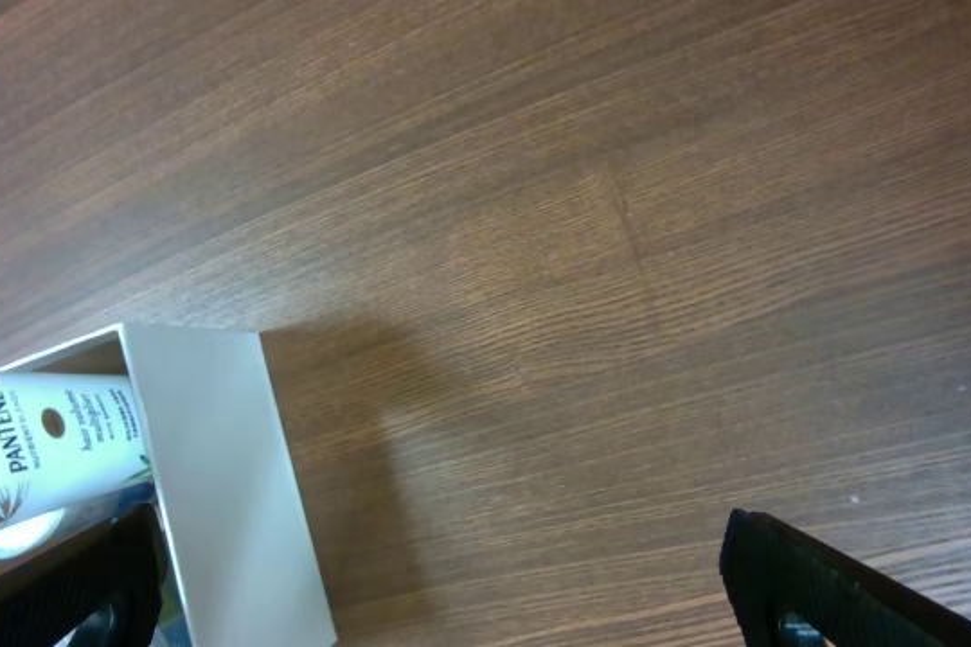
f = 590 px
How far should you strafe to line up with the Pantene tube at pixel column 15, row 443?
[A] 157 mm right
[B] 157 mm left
[B]
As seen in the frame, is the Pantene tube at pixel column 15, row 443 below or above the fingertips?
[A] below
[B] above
[B]
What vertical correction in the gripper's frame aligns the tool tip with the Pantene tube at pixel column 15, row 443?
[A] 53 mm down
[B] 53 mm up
[A]
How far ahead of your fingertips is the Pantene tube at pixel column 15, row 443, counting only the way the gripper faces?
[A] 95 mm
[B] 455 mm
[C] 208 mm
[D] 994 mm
[A]
